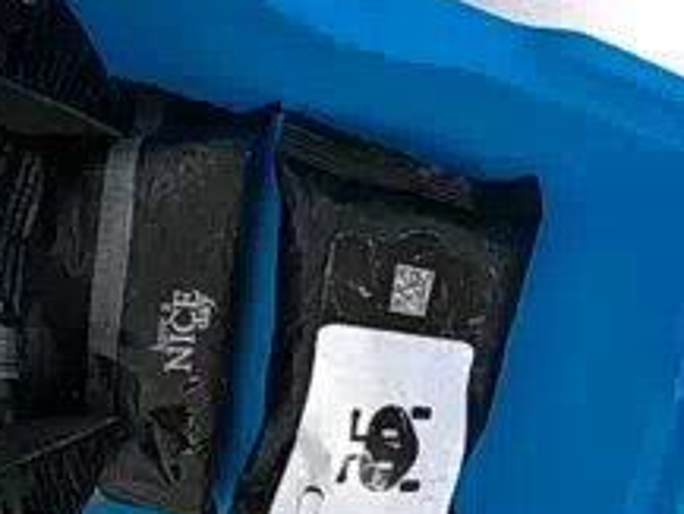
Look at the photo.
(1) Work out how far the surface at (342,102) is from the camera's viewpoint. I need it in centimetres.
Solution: The camera is 18.2 cm from the surface at (342,102).
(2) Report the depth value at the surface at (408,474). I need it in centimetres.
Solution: Maybe 19.4 cm.
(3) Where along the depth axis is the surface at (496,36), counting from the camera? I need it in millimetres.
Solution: I'd say 149 mm.
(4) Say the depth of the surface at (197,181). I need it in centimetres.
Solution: About 17.5 cm from the camera.
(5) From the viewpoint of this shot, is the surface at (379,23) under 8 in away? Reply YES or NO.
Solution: YES
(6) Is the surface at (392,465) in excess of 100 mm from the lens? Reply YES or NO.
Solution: YES
